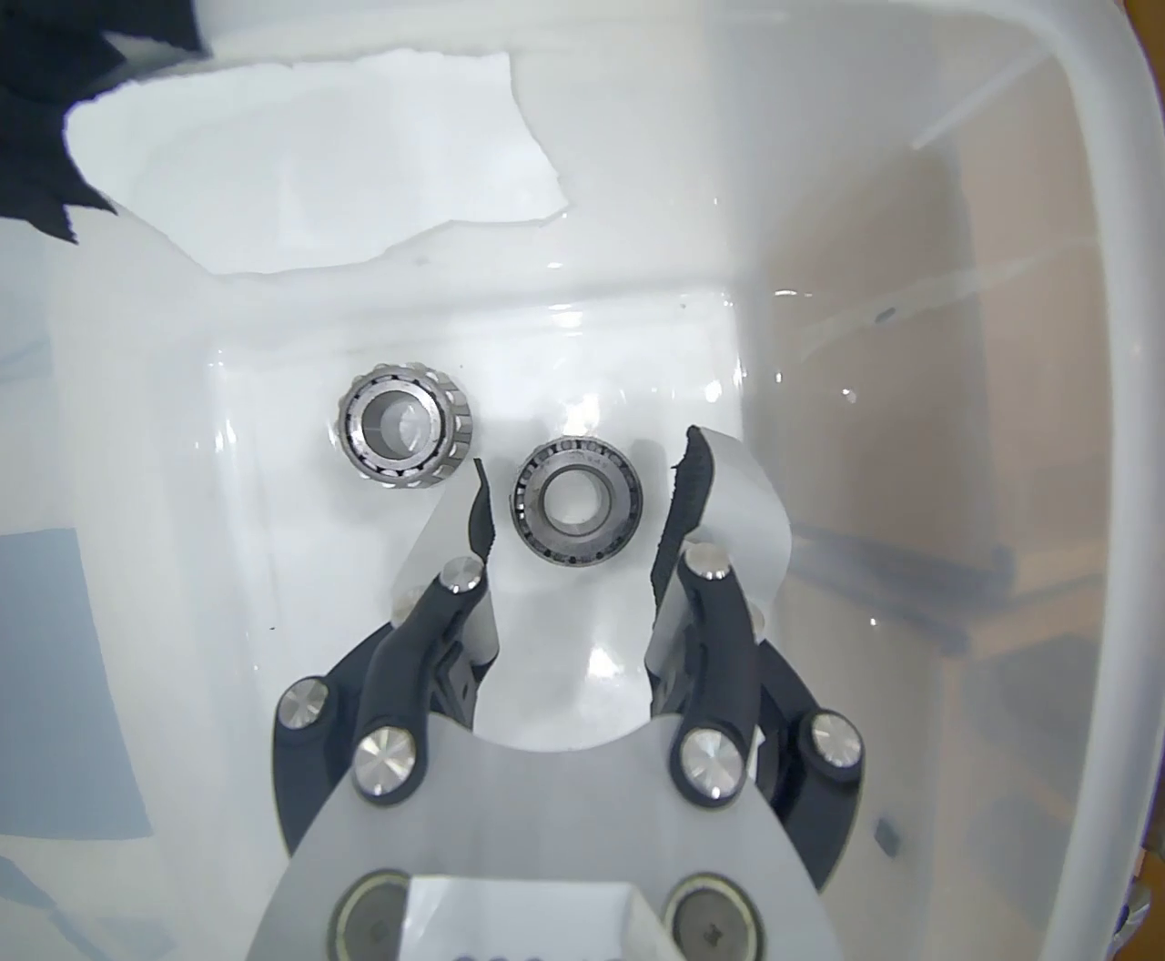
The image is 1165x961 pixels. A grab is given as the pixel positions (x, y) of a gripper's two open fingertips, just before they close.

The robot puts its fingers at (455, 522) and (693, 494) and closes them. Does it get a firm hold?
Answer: Yes

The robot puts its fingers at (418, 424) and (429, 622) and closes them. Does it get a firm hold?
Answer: No

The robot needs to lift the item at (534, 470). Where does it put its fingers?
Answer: [[485, 537], [662, 458]]

